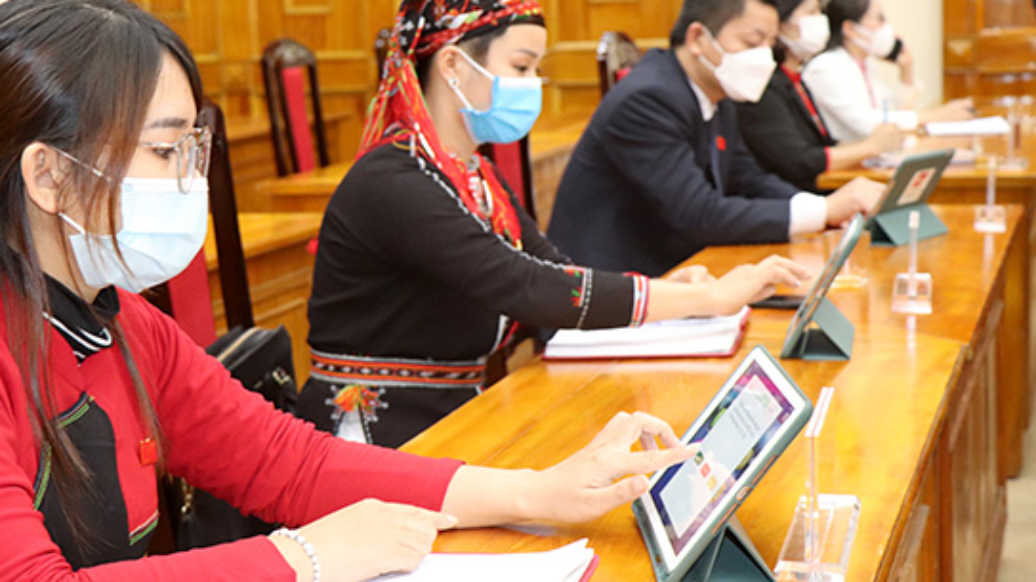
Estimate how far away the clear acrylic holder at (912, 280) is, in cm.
226.8
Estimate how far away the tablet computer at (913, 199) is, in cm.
286.1
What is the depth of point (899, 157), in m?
3.910
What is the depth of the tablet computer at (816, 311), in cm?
192.5
